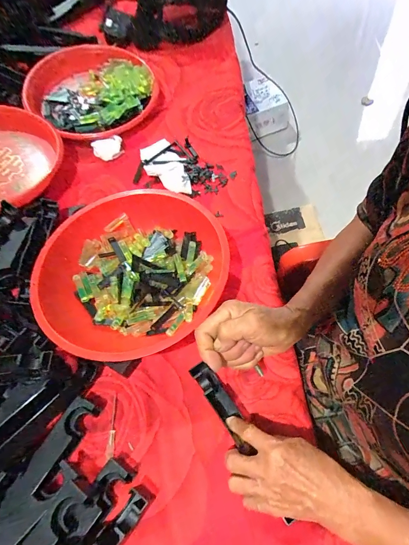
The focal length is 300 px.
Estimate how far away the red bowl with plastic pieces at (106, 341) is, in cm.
40.6
